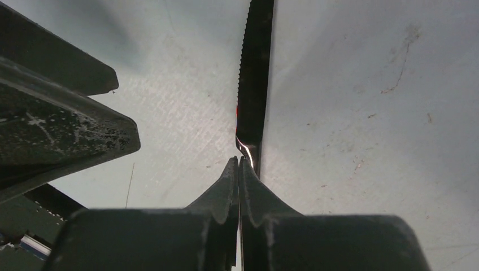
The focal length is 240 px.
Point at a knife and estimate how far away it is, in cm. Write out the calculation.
Pixel: (256, 40)
Opposite edges: (238, 86), (267, 88)
Apparent span = sqrt((267 - 238)**2 + (88 - 86)**2) = 29 px
Actual span ~ 2.0 cm
Distance = focal length * actual span / apparent span = 240 * 2.0 / 29 = 16.6 cm
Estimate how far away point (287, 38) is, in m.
0.15
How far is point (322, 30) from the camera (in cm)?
14.8
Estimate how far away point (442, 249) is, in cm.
20.2
